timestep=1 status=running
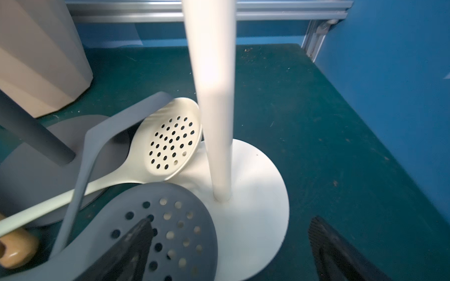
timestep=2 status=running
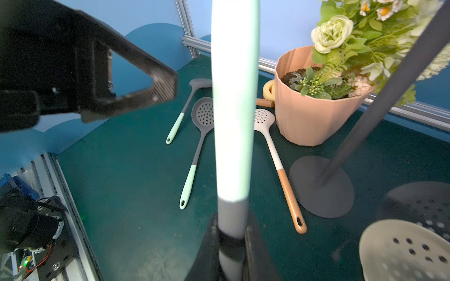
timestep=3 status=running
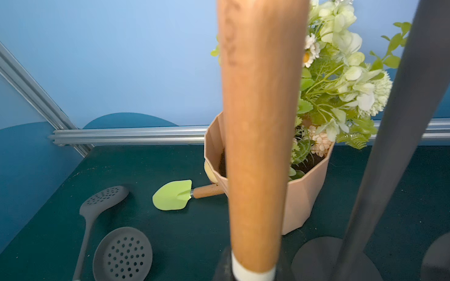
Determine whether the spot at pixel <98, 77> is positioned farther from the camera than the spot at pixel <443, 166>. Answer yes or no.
yes
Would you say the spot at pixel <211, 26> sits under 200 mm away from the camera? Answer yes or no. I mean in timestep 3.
no
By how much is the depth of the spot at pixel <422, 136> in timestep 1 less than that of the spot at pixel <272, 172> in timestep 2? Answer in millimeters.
192 mm
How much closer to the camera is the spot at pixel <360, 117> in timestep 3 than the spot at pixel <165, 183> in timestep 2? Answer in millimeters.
185 mm
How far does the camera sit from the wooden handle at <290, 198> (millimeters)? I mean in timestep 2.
349 mm
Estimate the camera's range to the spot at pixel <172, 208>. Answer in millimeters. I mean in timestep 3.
479 mm
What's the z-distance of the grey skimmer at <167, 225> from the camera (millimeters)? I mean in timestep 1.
132 mm
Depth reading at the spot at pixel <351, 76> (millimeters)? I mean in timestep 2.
298 mm
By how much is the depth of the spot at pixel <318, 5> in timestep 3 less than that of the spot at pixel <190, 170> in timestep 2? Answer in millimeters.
222 mm
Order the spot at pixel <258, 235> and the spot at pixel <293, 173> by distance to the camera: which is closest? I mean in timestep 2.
the spot at pixel <258, 235>
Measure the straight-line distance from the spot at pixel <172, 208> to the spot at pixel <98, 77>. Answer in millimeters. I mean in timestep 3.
356 mm
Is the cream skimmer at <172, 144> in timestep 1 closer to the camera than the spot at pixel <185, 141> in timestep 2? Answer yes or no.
yes
